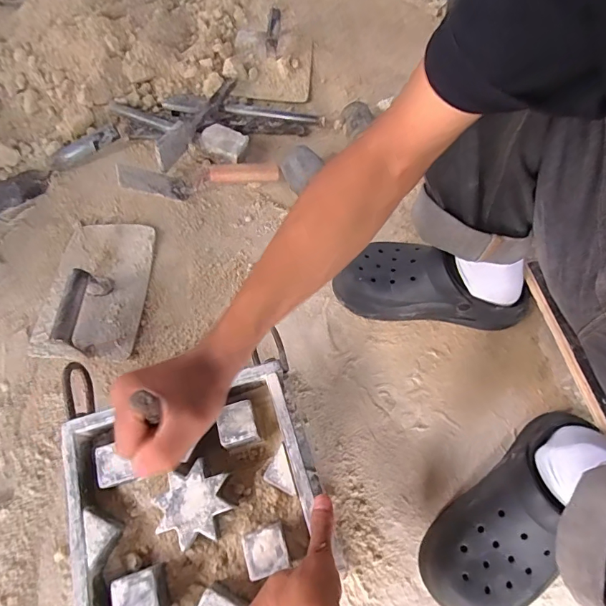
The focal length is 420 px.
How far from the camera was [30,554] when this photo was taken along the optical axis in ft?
1.617

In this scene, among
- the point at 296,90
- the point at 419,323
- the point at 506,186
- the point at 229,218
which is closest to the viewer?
the point at 506,186

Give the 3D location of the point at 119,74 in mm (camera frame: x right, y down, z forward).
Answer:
(-341, -425, 778)

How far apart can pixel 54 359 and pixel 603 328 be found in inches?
26.20

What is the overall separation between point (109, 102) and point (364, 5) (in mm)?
664

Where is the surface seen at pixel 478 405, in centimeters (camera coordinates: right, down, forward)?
(23.7, 13.9, 56.8)

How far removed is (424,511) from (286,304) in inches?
13.43

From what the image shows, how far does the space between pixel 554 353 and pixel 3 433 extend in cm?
75.1

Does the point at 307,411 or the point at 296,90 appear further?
the point at 296,90

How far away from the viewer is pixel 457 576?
0.431m

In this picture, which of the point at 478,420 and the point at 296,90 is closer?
the point at 478,420

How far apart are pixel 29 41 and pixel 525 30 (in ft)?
2.983

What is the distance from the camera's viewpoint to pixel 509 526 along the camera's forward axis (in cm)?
43.7

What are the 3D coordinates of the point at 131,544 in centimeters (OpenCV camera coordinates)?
(-16.8, 23.7, 41.2)

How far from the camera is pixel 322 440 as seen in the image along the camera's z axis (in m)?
0.554

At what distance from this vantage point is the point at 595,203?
14.98 inches

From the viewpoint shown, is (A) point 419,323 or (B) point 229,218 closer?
(A) point 419,323

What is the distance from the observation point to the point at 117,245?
662mm

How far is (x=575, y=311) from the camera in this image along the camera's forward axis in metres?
0.447

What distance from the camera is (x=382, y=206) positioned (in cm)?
37.3

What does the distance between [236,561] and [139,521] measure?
10.5 centimetres

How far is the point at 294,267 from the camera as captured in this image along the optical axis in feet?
1.186

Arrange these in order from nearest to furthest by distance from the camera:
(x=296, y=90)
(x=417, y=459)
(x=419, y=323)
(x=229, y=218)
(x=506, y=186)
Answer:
(x=506, y=186)
(x=417, y=459)
(x=419, y=323)
(x=229, y=218)
(x=296, y=90)
